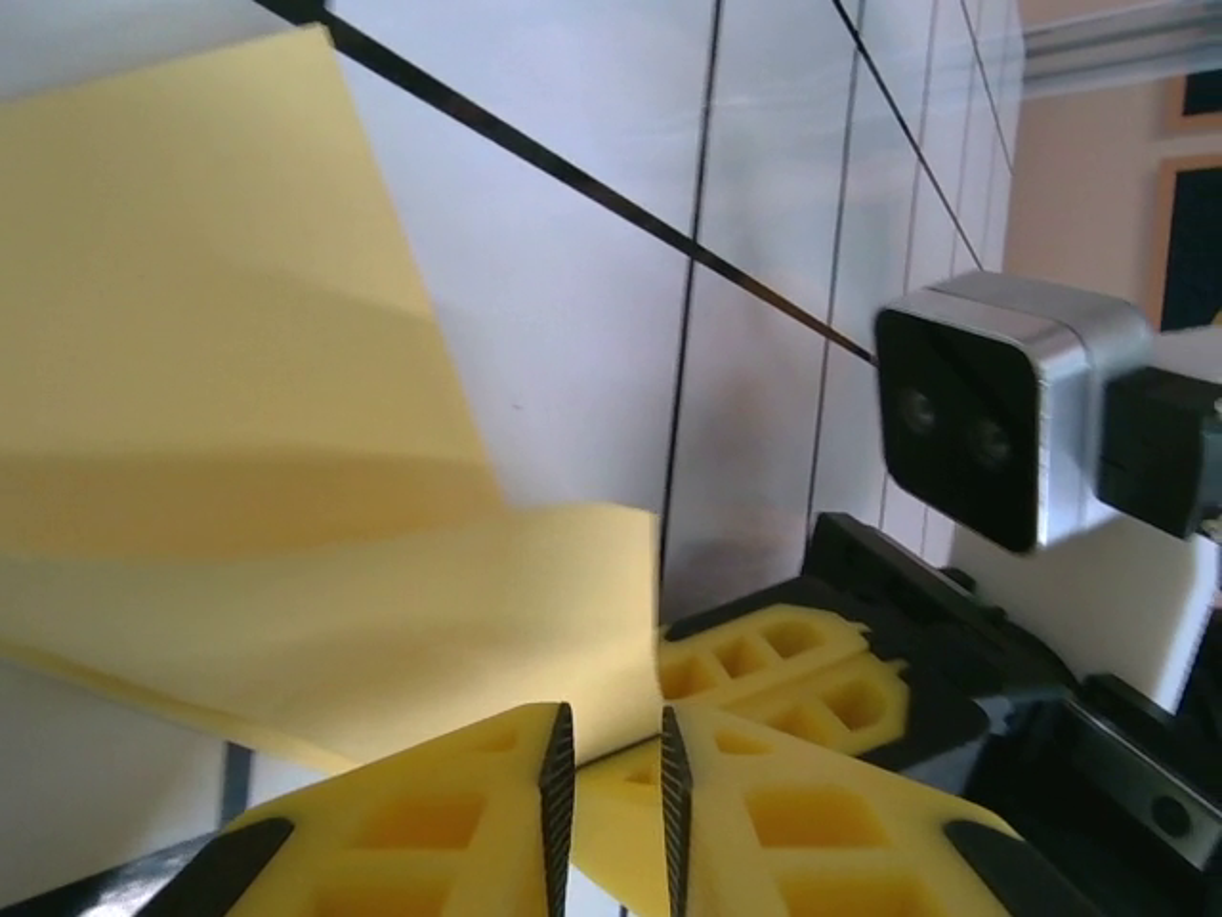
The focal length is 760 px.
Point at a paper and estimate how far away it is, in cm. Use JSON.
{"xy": [231, 381], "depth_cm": 8.7}
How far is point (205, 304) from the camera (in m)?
0.08
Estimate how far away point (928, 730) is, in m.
0.12
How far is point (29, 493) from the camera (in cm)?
7.1
